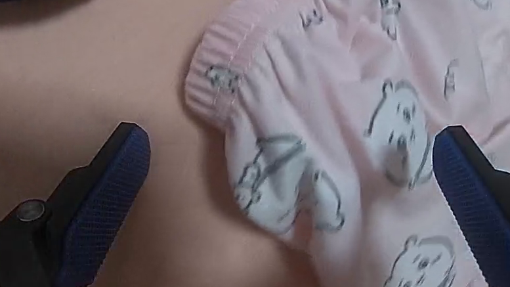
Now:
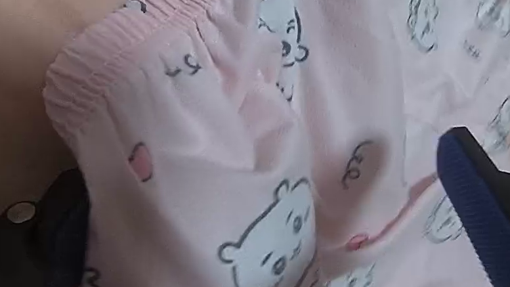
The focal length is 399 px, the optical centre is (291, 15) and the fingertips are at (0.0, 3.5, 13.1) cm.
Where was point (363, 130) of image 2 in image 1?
[452, 56]
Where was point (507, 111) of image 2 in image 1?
out of view
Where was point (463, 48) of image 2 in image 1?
out of view
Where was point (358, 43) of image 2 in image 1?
out of view
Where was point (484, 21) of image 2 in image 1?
out of view
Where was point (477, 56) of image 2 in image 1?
out of view
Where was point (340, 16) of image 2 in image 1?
out of view
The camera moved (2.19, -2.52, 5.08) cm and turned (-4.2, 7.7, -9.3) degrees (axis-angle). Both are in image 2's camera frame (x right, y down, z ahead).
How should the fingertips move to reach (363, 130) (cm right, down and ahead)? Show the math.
Match in image 1: (452, 56)
Lens distortion: large, but it mostly cancels out here
Without the rotation = (452, 56) rotated by (4.2, -7.7, 9.3) degrees = (386, 46)
Parallax in y = 46 - 130 = -84 px
Pixels from centre = 46 - 15 = 31 px
Depth = (focal length * move down - pixels from centre * move ahead) / parallax = (399 * (-2.52) - 31 * 5.08) / (-84) = (-1005.48 - 157.48) / (-84) = -1162.96 / (-84) = 13.8 cm
Right of the camera: about 2.6 cm
Down from the camera: about 4.2 cm
From the fingertips = (right, down, depth) - fingertips = (2.6, 4.2, 13.8) - (0.0, 3.5, 13.1) = (2.6, 0.7, 0.7) cm
Between the fingers? maybe
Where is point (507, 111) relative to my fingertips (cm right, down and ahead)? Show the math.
Match in image 1: out of view, so can't triangulate
Depth by eye: about 25.0 cm
Right of the camera: about 15.4 cm
Down from the camera: about 6.9 cm
From the fingertips = (right, down, depth) - fingertips = (15.4, 6.9, 25.0) - (0.0, 3.5, 13.1) = (15.4, 3.4, 11.9) cm
Between the fingers? no
